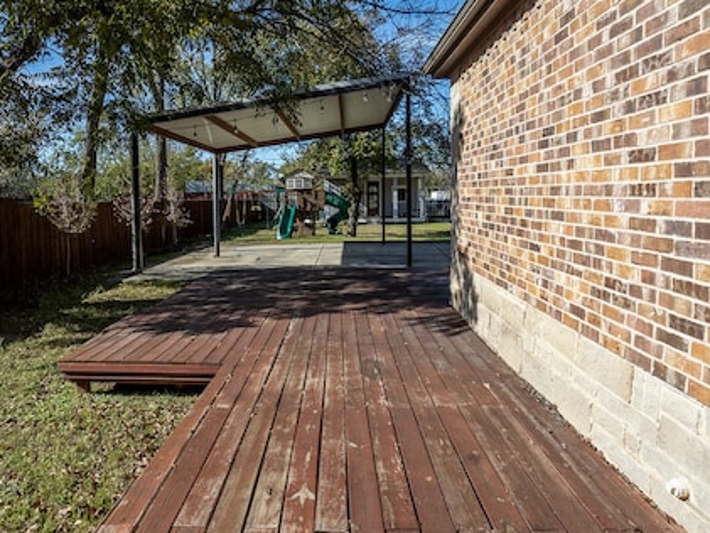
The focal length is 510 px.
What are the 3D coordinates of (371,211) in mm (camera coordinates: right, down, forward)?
(990, -3347, 30451)

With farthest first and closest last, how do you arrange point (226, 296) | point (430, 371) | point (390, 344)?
point (226, 296) > point (390, 344) > point (430, 371)

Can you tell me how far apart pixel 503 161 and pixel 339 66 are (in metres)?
5.51

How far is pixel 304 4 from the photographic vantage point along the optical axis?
718cm

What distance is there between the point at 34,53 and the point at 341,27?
427cm

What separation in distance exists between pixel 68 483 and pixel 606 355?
2832mm

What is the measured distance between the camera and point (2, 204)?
8.12m

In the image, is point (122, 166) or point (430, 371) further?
point (122, 166)

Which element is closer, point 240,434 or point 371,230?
point 240,434

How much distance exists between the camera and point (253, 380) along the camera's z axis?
3.51 m

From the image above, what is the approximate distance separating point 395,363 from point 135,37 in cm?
403

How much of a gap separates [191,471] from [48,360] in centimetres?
333

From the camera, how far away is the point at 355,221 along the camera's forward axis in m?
18.6

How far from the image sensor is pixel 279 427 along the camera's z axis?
9.19 ft

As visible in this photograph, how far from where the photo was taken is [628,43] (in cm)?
218

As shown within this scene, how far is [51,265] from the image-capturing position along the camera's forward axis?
9497 millimetres

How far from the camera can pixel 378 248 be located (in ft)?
44.2

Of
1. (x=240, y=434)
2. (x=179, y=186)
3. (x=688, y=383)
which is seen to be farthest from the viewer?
(x=179, y=186)

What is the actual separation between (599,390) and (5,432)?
11.8 ft

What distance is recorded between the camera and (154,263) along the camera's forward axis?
11688 millimetres

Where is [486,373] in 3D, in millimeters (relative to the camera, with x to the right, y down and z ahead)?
(909, 734, 3619)

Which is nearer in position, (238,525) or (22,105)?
(238,525)

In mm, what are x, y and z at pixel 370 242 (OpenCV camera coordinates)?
(456, -786, 15719)
